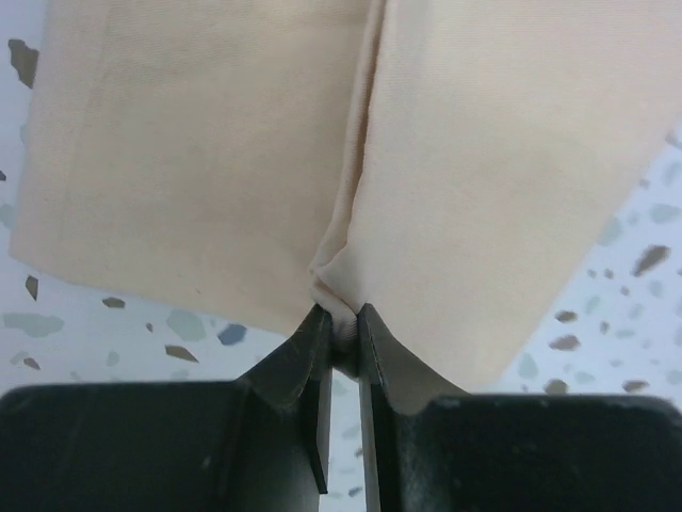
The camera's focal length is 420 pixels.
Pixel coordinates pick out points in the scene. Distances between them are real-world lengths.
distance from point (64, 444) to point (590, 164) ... 23.8 cm
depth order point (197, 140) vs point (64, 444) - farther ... point (197, 140)
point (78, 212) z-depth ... 18.3 cm
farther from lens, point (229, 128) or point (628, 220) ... point (628, 220)
